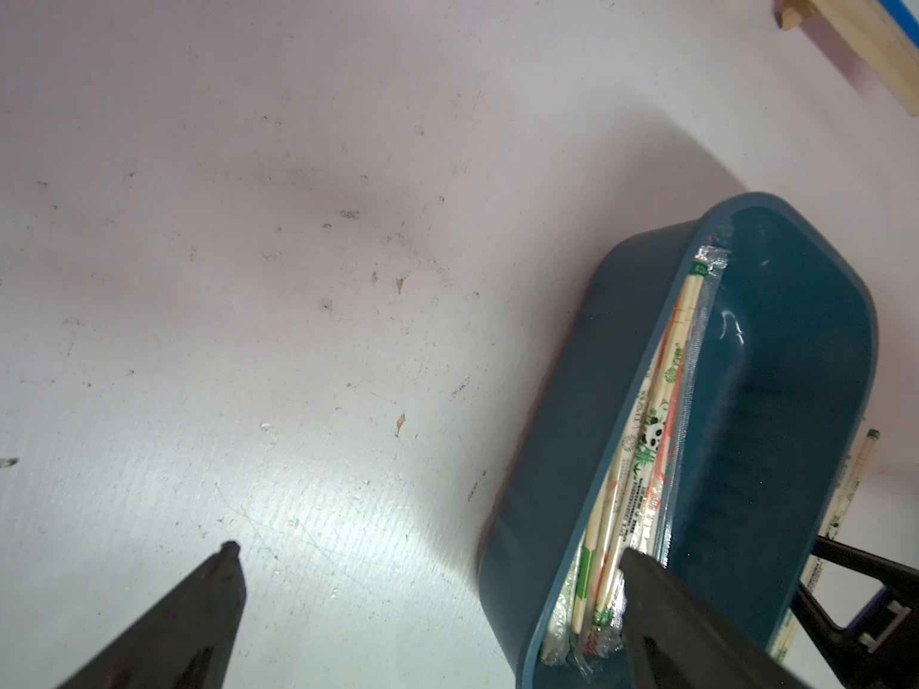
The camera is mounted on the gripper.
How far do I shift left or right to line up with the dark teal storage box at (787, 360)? Right by 0.224 m
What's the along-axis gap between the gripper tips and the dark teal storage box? 0.155 m
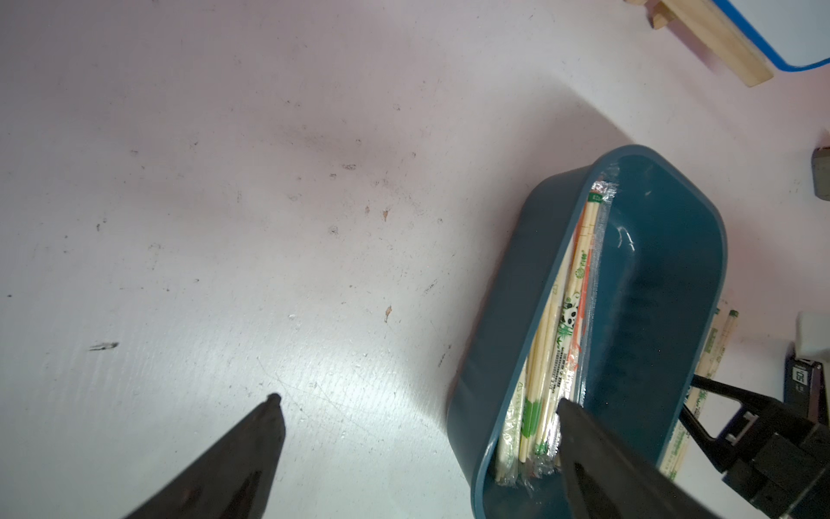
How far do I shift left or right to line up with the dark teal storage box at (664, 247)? Right by 0.214 m
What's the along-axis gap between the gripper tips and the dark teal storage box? 0.163 m
